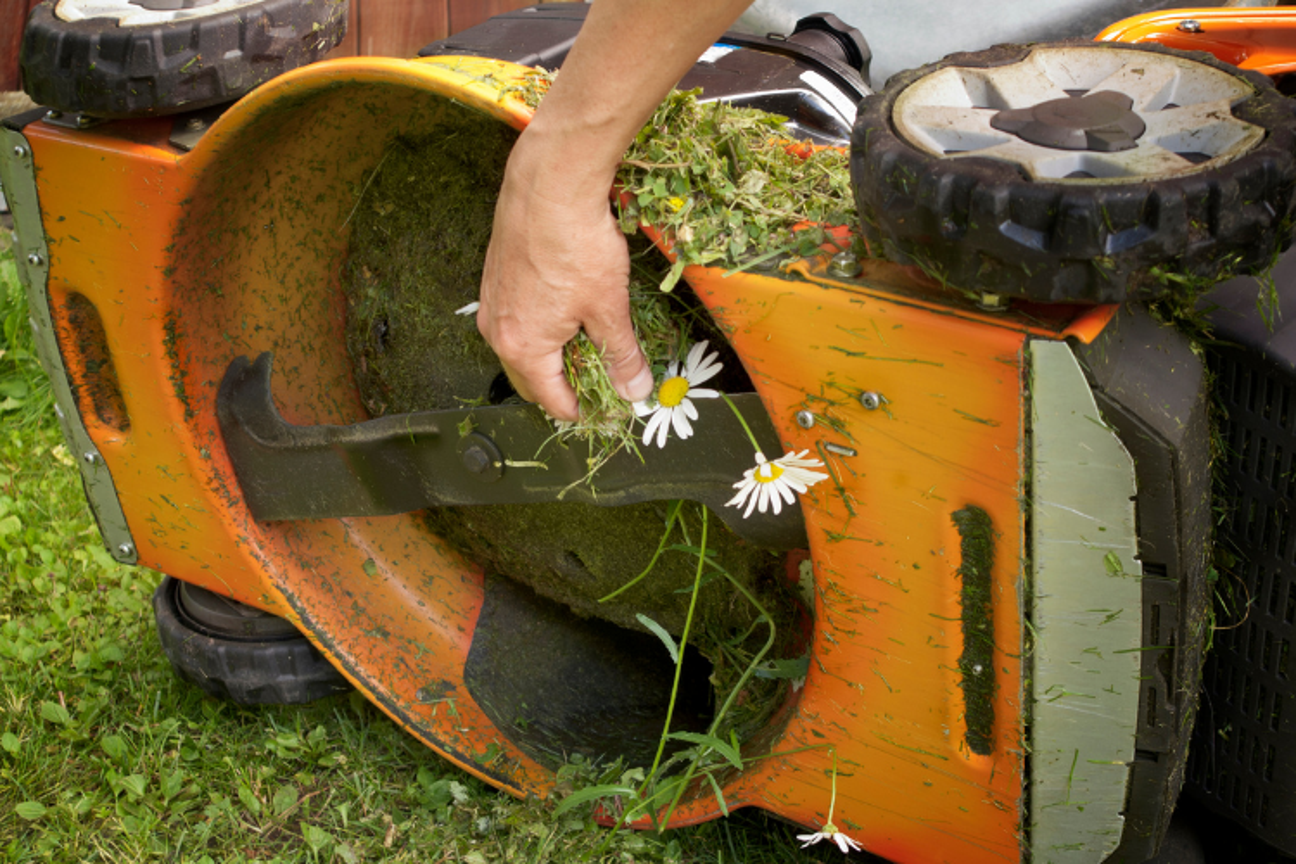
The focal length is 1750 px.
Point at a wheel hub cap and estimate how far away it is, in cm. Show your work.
Pixel: (1077, 123)
Edge pixels: (991, 123), (1146, 123)
Size in pixels = 1146 - 991 = 155 px
True size ≈ 7.2 cm
Depth = focal length * true size / size in pixels = 1750 * 7.2 / 155 = 81.3 cm
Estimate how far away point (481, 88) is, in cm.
89.6
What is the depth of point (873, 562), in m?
0.902
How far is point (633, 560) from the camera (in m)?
1.124
